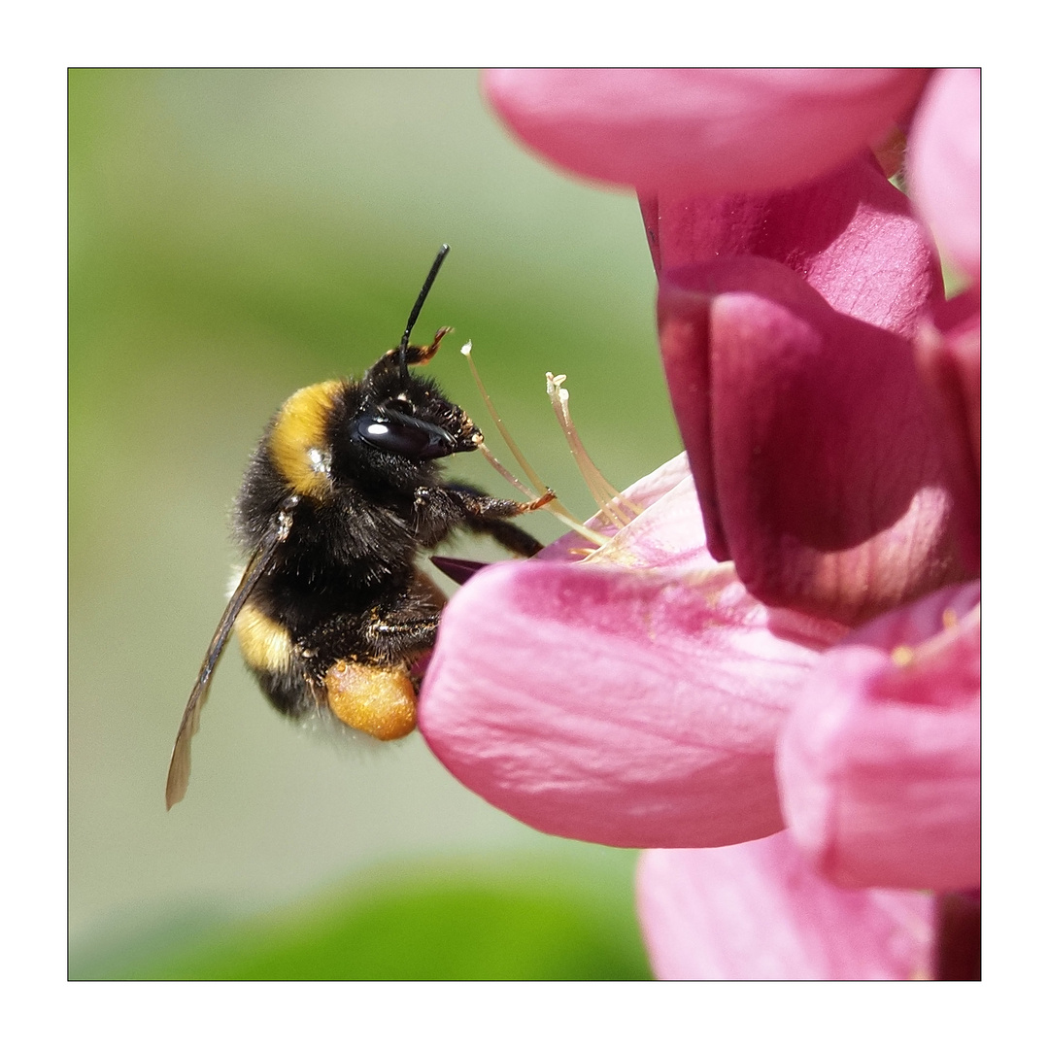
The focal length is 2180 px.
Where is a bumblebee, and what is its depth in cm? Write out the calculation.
Pixel: (348, 547)
Edge pixels: (171, 802), (444, 245)
Span in the image = √((444 − 171)² + (802 − 245)²) = 620 px
Physical span ≈ 2.5 cm
Depth = focal length × physical span ÷ span in the image = 2180 × 2.5 ÷ 620 = 8.8 cm
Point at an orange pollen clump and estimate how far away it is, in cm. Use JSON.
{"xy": [371, 698], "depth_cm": 8.9}
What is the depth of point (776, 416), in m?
0.067
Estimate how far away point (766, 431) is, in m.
0.067
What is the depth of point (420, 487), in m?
0.088
